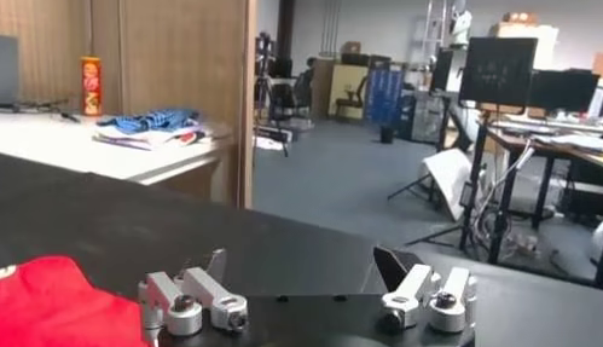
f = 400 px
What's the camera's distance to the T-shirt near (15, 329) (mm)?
299
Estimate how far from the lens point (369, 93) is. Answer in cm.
718.3
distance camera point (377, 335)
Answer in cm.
14.6
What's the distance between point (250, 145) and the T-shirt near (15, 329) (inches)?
33.1
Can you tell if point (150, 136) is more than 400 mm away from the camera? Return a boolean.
true
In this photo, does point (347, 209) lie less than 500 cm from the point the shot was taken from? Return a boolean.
true
